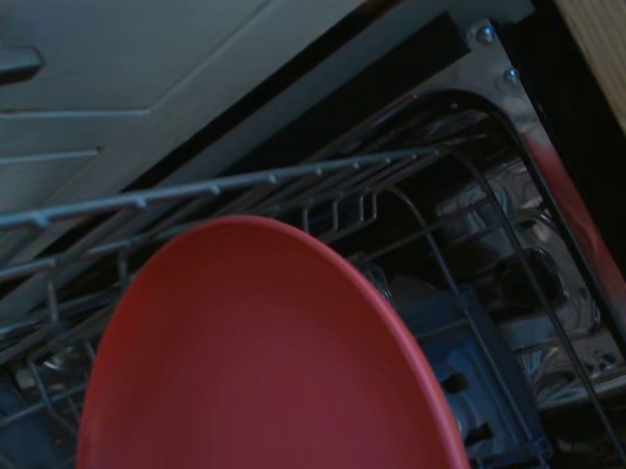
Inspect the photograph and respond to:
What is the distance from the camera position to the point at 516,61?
0.294 metres

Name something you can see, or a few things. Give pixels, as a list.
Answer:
- plate (264, 362)
- rack wires (293, 191)
